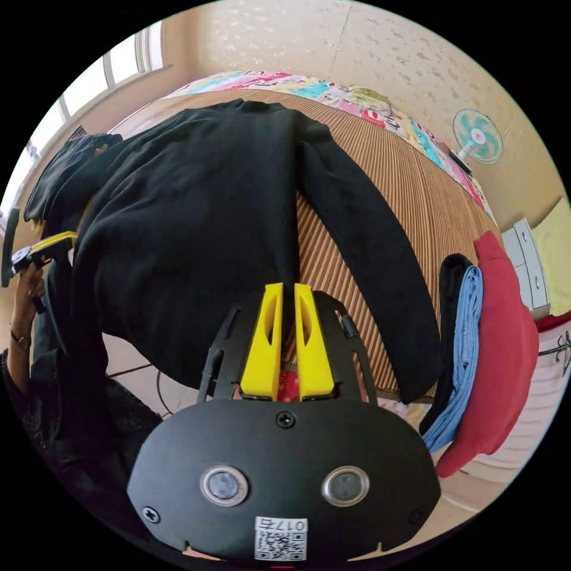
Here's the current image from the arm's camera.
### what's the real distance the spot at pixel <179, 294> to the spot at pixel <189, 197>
15.8 cm

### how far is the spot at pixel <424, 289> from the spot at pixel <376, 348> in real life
12.4 cm

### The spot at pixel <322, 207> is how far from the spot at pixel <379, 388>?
28.5 cm

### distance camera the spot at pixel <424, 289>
21.0 cm

